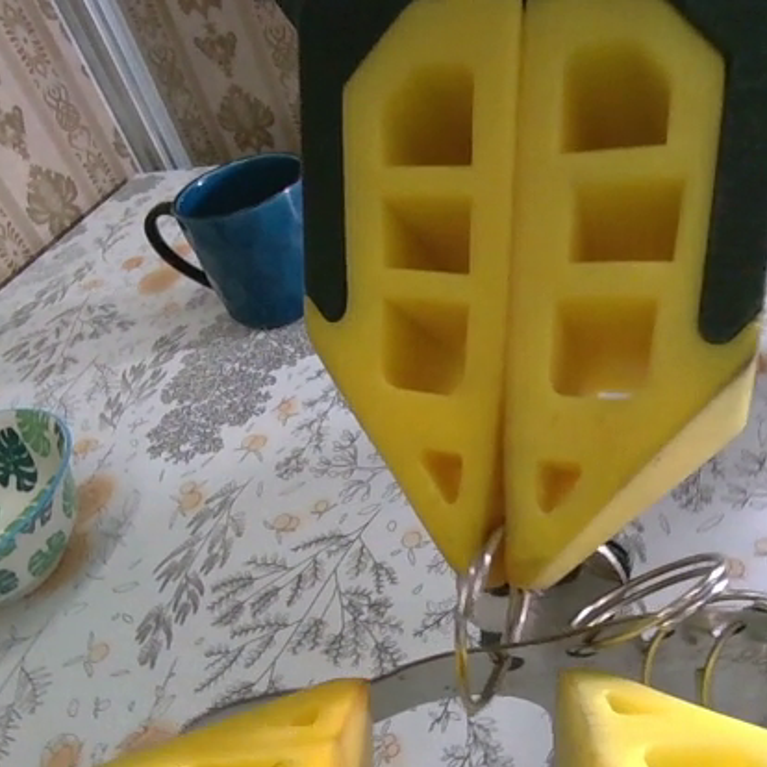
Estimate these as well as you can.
Should a rope on the blue mug be pulled rightwards to centre it in the frame?
A. no B. yes

B. yes

Measuring sideways from the blue mug, which edge of the frame, right or left, could a ruler reach only in the longest distance?
A. left B. right

B. right

